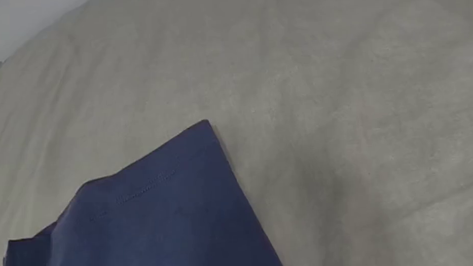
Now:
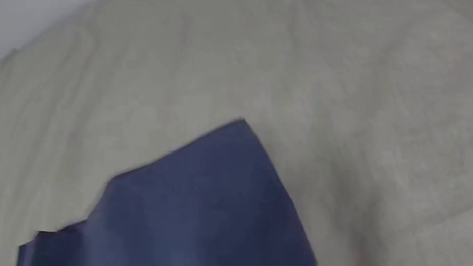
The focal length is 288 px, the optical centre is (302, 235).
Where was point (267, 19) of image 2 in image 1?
[238, 19]
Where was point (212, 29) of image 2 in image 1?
[185, 32]
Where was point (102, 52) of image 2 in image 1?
[80, 62]
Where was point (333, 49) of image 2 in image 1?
[302, 45]
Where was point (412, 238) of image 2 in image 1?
[379, 233]
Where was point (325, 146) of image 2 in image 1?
[290, 144]
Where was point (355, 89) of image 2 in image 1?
[322, 84]
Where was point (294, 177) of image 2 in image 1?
[258, 176]
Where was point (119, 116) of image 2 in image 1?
[94, 125]
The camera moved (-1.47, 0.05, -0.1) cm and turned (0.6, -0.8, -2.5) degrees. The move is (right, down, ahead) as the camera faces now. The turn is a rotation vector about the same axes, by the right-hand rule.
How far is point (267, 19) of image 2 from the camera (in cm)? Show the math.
In image 1: (238, 19)
Lens distortion: too large to triangulate
Estimated depth ≈ 21.4 cm
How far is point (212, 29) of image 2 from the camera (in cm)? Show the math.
In image 1: (185, 32)
Lens distortion: too large to triangulate
Estimated depth ≈ 21.6 cm
